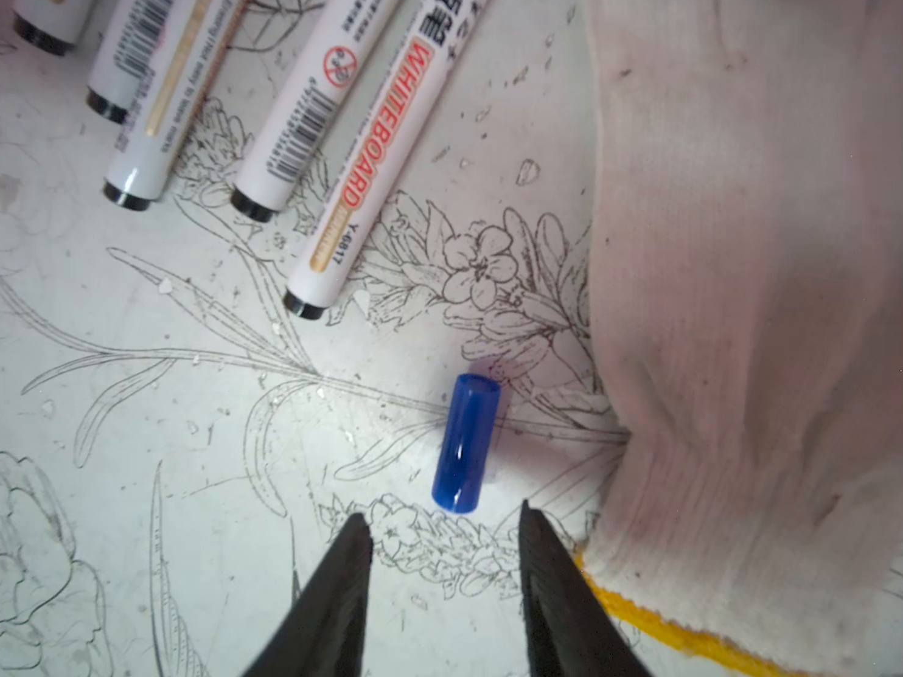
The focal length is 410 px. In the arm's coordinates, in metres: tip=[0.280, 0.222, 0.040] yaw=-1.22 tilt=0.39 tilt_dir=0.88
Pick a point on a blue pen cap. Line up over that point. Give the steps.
Blue pen cap: pixel (475, 392)
Where the gripper would land: (458, 494)
Gap right in the picture: about 0.005 m
Gap up in the picture: about 0.027 m
Picture right, in the arm's axes = (cos(yaw), sin(yaw)) = (cos(-1.22), sin(-1.22)) = (0.344, -0.939)
Picture up, in the arm's axes = (-sin(yaw), cos(yaw)) = (0.939, 0.344)
Move = gap right * picture right + gap up * picture up = 0.005 * (0.344, -0.939) + 0.027 * (0.939, 0.344) = (0.027, 0.005) m
Target = tip + move = (0.280, 0.222) + (0.027, 0.005) = (0.307, 0.227) m
Distance to move = sqrt(0.027^2 + 0.005^2) = 0.027 m
Lined up already (within 0.02 m)? 0.027 >= 0.02, so no
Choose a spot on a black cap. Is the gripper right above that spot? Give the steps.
Black cap: pixel (256, 211)
Where the gripper would land: (458, 494)
Gap right in the picture: about -0.057 m
Gap up in the picture: about 0.071 m
Picture right, in the arm's axes = (cos(yaw), sin(yaw)) = (cos(-1.22), sin(-1.22)) = (0.344, -0.939)
Picture up, in the arm's axes = (-sin(yaw), cos(yaw)) = (0.939, 0.344)
Move = gap right * picture right + gap up * picture up = -0.057 * (0.344, -0.939) + 0.071 * (0.939, 0.344) = (0.047, 0.078) m
Target = tip + move = (0.280, 0.222) + (0.047, 0.078) = (0.327, 0.300) m
Distance to move = sqrt(0.047^2 + 0.078^2) = 0.091 m
Lined up (within 0.02 m)? 0.091 >= 0.02, so no
